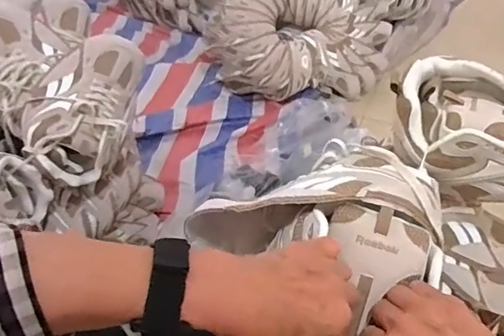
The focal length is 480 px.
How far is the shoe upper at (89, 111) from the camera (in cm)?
81.5
